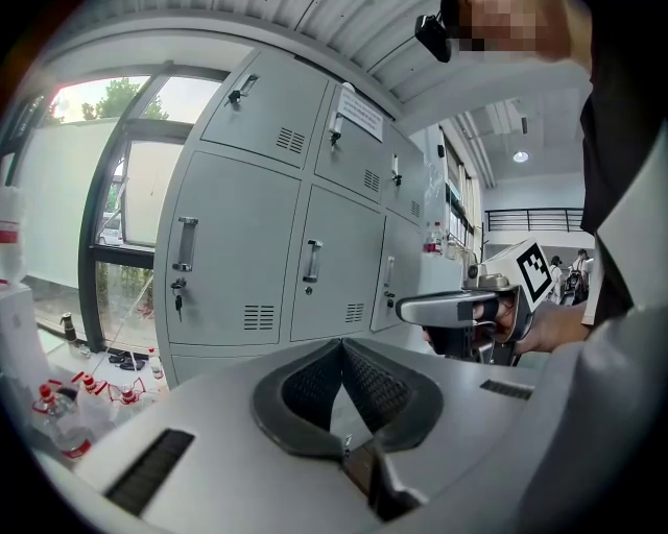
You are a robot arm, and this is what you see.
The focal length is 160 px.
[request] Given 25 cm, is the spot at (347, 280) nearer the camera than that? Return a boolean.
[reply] False
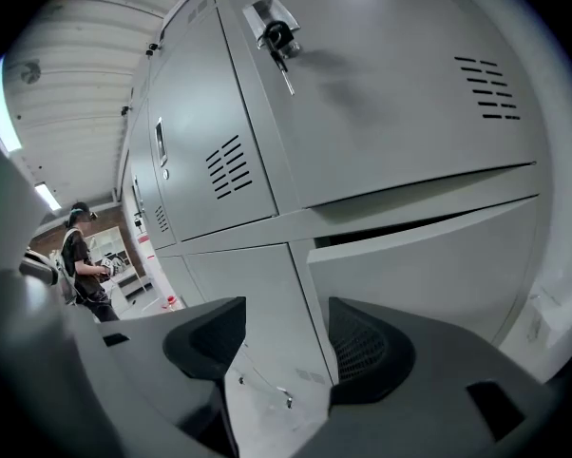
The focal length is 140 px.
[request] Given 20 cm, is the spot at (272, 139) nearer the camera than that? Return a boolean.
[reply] True
